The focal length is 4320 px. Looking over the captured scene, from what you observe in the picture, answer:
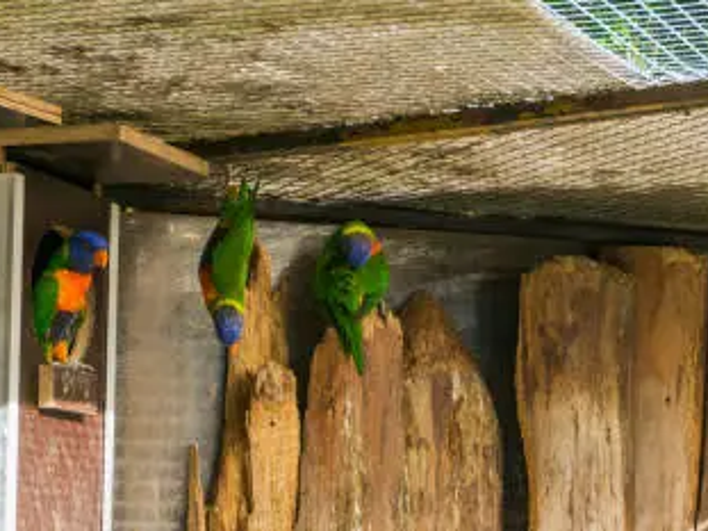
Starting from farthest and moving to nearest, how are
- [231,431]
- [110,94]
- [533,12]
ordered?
[231,431], [110,94], [533,12]

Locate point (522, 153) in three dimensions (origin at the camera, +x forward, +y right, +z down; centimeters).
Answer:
(918, 36, -24)

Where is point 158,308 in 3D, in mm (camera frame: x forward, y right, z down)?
(9883, -448, 99)

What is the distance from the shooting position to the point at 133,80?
26.1ft

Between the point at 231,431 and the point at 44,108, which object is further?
the point at 231,431

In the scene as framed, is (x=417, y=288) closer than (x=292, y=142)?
No

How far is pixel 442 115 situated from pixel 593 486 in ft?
6.69

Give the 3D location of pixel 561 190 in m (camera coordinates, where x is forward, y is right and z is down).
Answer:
(10.16, 0.49, -0.18)

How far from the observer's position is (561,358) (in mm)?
10461

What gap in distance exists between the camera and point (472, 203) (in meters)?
10.6

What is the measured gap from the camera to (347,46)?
735cm

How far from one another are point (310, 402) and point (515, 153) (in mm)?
1014

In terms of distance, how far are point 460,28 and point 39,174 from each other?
61.3 inches

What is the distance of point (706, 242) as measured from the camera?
11.3 m

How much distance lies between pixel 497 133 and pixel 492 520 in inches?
77.8

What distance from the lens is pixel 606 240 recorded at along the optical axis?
434 inches

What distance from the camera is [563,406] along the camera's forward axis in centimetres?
1043

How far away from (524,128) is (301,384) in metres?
1.83

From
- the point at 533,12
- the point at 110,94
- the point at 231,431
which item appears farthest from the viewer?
the point at 231,431

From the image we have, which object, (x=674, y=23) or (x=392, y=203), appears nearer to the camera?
(x=674, y=23)

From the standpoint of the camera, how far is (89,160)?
27.6 feet

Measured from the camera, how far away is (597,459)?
1042 cm

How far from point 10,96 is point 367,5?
0.80 m
